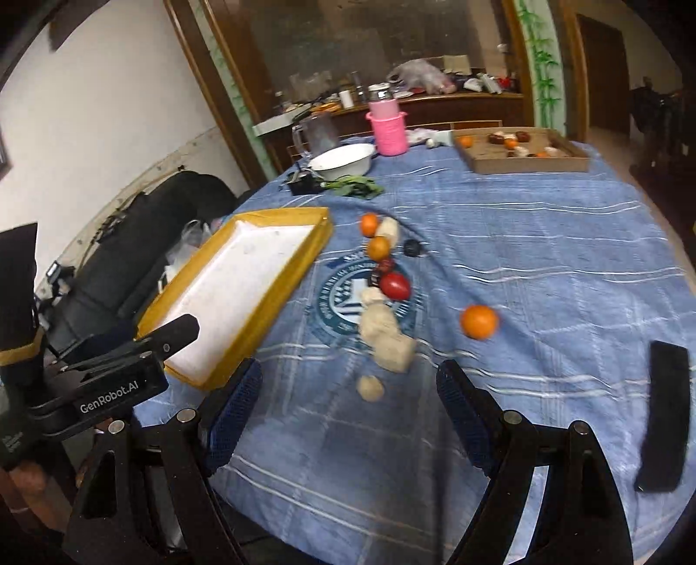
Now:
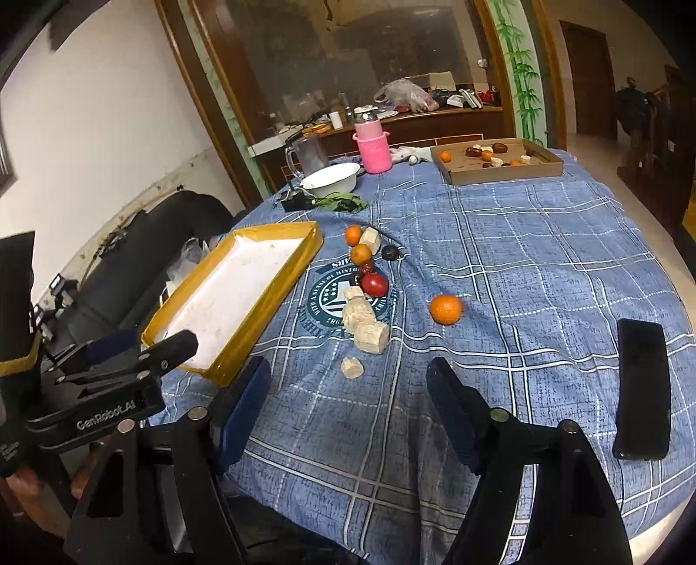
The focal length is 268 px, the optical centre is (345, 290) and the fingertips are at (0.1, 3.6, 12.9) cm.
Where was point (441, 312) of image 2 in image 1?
[473, 325]
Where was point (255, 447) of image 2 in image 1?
[260, 477]
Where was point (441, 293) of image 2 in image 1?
[472, 301]
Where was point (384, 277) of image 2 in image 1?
[406, 278]
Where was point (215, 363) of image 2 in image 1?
[215, 372]
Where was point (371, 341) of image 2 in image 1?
[394, 358]
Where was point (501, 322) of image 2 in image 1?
[538, 340]
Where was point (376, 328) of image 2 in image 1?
[400, 343]
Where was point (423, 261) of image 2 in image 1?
[450, 261]
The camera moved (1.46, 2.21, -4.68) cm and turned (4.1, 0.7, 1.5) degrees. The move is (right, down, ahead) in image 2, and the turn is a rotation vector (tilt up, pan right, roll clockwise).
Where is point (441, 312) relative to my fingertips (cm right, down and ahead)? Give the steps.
In image 1: (473, 325)
Lens distortion: too large to triangulate
Estimated depth ~ 26.4 cm
Right of the camera ~ 9.9 cm
Down from the camera ~ 2.3 cm
From the fingertips = (right, down, depth) - fingertips = (9.9, 2.3, 26.4) - (0.1, 3.6, 12.9) = (9.8, -1.3, 13.5) cm
Between the fingers? no
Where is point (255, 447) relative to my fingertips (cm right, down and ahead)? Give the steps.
In image 1: (260, 477)
Lens distortion: too large to triangulate
Estimated depth ~ 21.5 cm
Right of the camera ~ -8.7 cm
Down from the camera ~ 15.2 cm
From the fingertips = (right, down, depth) - fingertips = (-8.7, 15.2, 21.5) - (0.1, 3.6, 12.9) = (-8.8, 11.6, 8.6) cm
Between the fingers? no
